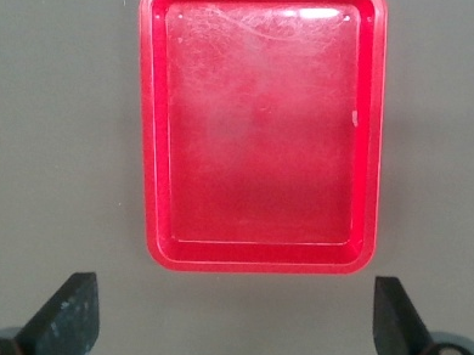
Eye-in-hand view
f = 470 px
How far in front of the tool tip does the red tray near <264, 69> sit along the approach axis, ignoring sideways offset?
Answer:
38.4 centimeters
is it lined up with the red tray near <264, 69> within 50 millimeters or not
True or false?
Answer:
false
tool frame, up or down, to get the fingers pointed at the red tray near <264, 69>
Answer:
up
